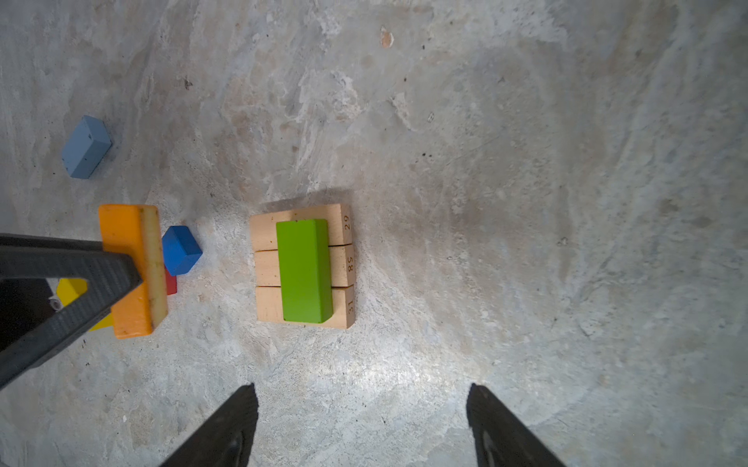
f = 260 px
If some code reports x(the green brick at [304, 271]) > x(the blue cube at [180, 250]) for this photo, which way across the image, left or right, does its x-axis run?
right
After a left-right flip of the image, is the green brick at [304, 271] to the left or right of the light-blue brick at [86, 146]?
left
If something moved straight from the lens to each object at the same pace, which trip, to the green brick at [304, 271] or the light-blue brick at [86, 146], would be slower?
the light-blue brick
If a waterline drawn on the image rose steadily from its bottom edge, which of the light-blue brick at [86, 146] or the blue cube at [180, 250] would it reach last?
the light-blue brick
